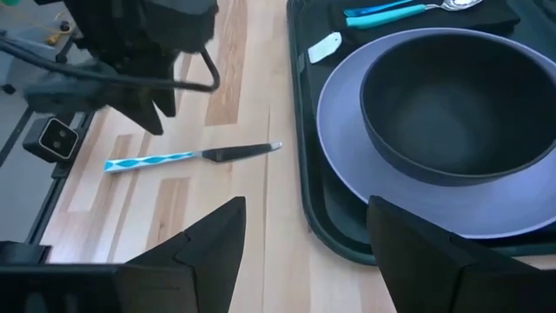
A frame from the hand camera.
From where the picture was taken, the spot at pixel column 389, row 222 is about 8.7 centimetres away.
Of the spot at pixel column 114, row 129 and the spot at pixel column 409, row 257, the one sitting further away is the spot at pixel column 114, row 129.
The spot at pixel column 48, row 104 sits 19.2 centimetres from the camera.
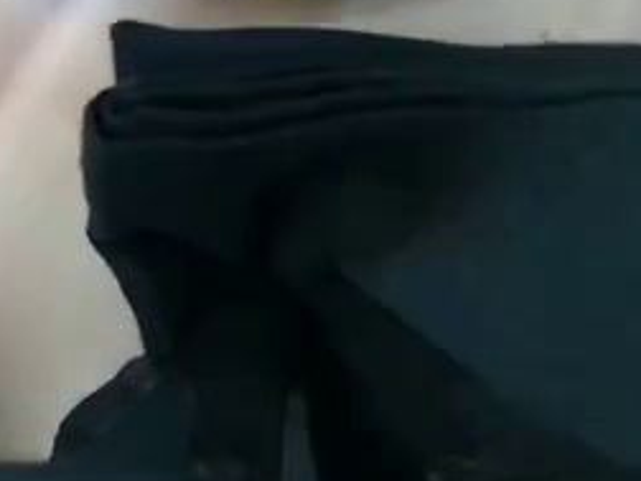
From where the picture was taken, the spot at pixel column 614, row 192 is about 16.0 centimetres away.
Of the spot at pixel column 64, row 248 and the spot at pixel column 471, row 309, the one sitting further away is the spot at pixel column 64, row 248.
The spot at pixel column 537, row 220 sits 15.3 centimetres from the camera.
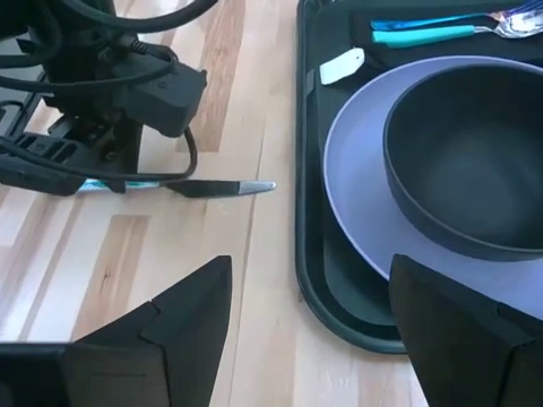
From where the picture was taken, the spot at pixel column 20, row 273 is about 32.1 centimetres away.
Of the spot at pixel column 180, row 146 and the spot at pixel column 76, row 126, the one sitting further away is the spot at pixel column 180, row 146.
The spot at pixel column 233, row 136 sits 37.8 centimetres from the camera.
